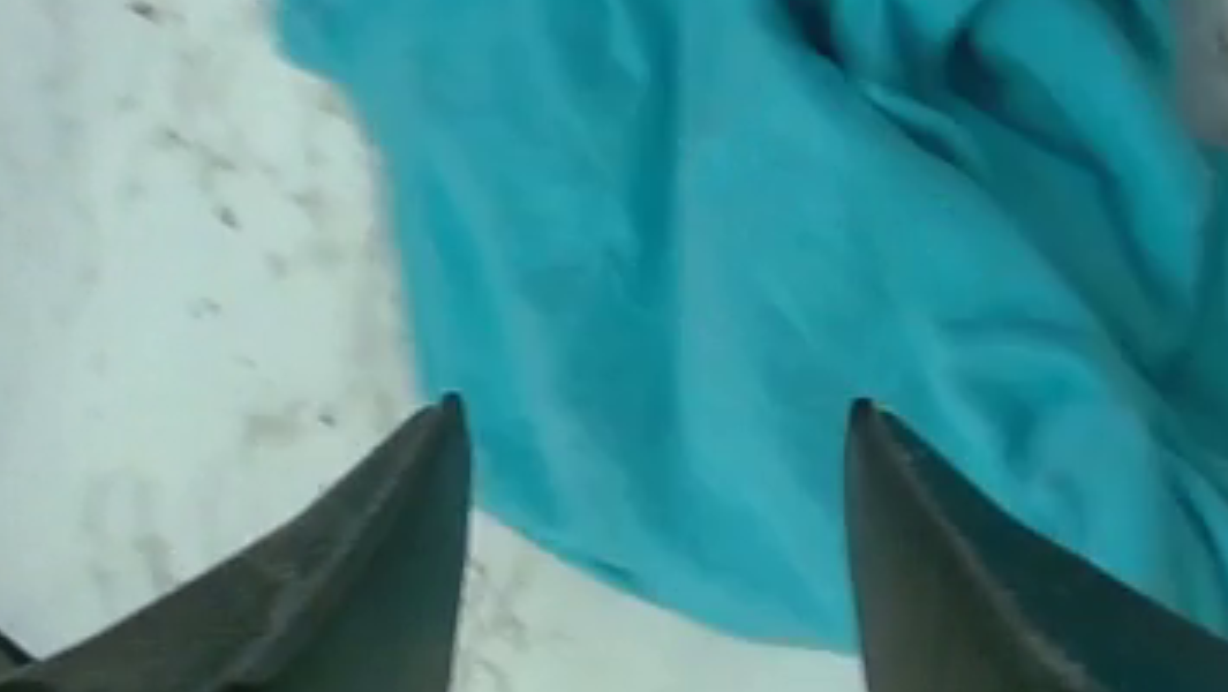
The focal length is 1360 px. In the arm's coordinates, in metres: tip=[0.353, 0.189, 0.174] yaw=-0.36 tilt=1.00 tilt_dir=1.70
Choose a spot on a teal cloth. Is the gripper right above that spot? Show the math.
Teal cloth: pixel (741, 39)
Going straight down, the gripper lands at: (1061, 347)
Offset right in the picture ≈ -0.067 m
Offset up in the picture ≈ 0.061 m
Picture right, in the arm's axes = (cos(yaw), sin(yaw)) = (cos(-0.36), sin(-0.36)) = (0.936, -0.352)
Picture up, in the arm's axes = (-sin(yaw), cos(yaw)) = (0.352, 0.936)
Move = offset right * picture right + offset up * picture up = -0.067 * (0.936, -0.352) + 0.061 * (0.352, 0.936) = (-0.041, 0.081) m
Target = tip + move = (0.353, 0.189) + (-0.041, 0.081) = (0.312, 0.270) m
Distance to move = sqrt((-0.041)^2 + 0.081^2) = 0.091 m
Lined up (within 0.02 m)? 0.091 >= 0.02, so no
